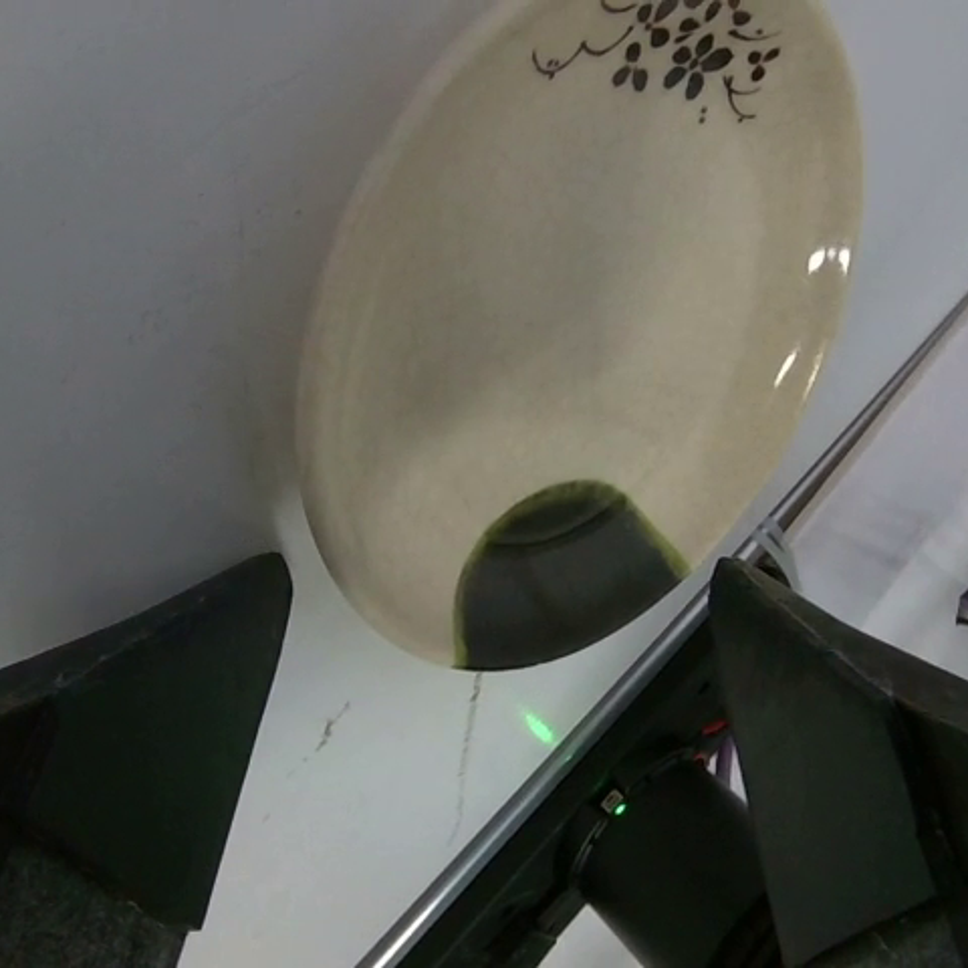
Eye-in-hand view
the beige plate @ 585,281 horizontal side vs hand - Right.
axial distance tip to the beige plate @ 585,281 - 6 cm.
